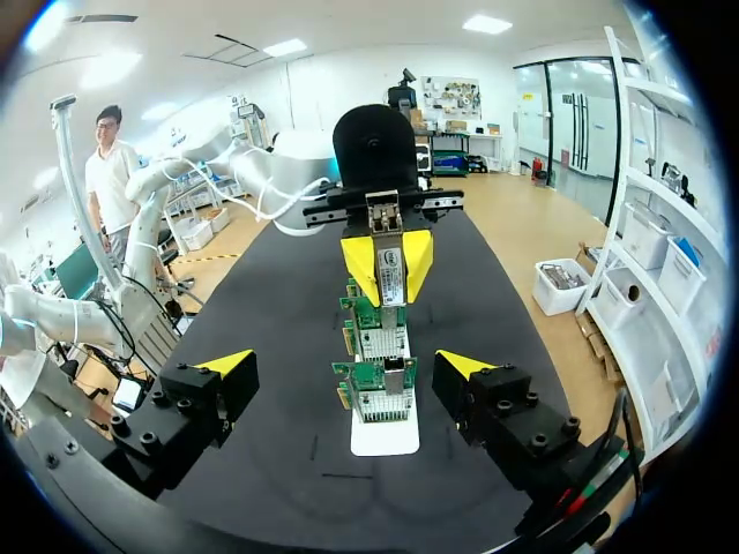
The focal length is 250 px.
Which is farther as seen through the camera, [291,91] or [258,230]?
[291,91]

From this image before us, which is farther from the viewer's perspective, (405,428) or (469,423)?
(405,428)

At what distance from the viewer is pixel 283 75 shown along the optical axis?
3.006m

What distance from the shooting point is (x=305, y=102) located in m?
3.282

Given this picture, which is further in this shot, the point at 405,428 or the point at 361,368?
the point at 405,428

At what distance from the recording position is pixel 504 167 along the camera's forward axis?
353.3 cm

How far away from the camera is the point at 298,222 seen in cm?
37.3

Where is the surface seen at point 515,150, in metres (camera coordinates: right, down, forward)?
(2.934, -2.194, 3.366)

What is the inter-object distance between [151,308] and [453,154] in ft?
13.379

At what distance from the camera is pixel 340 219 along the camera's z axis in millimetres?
205

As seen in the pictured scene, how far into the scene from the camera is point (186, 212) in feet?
12.935

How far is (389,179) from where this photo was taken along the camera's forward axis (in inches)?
7.82

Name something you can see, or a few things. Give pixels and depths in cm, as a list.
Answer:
- white holder [383,439]: 23.2 cm
- black table [278,347]: 37.9 cm
- optical module [392,283]: 11.9 cm
- metal network port [393,372]: 15.9 cm

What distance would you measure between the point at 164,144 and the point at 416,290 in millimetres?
6204

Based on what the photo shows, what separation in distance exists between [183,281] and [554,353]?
3187 millimetres

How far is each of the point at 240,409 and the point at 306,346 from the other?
305mm

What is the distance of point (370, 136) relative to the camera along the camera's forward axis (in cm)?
17.4

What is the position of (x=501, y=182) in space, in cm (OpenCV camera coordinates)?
(220.8, -132.0, 304.0)
